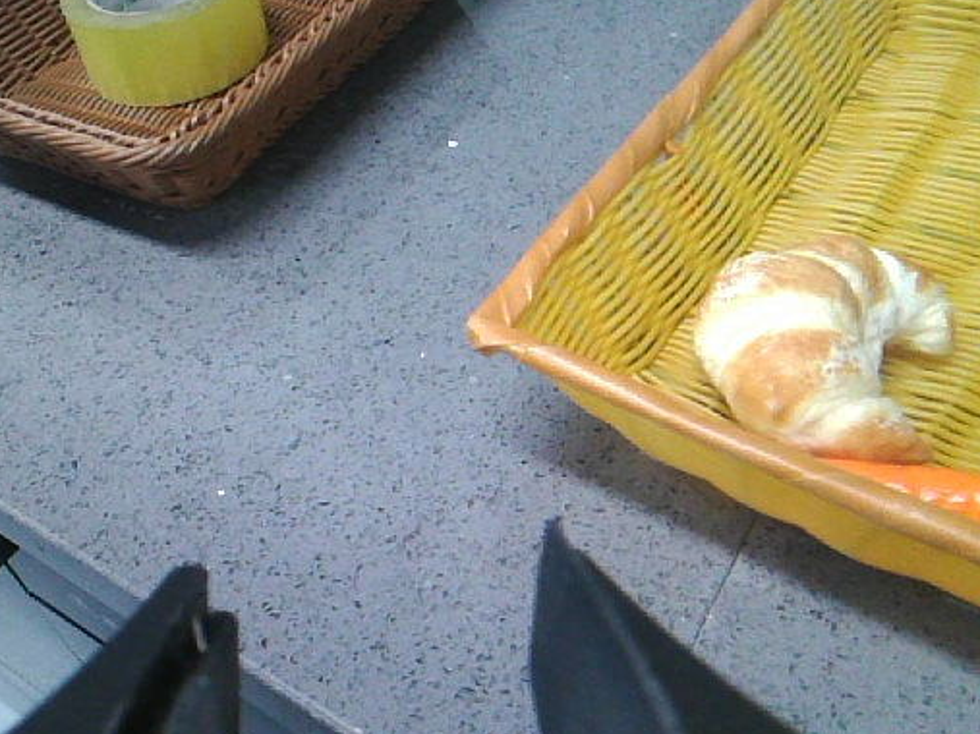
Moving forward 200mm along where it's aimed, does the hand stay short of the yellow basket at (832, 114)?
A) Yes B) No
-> A
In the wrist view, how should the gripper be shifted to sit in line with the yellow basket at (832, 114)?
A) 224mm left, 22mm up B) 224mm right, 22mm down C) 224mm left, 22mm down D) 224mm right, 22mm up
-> D
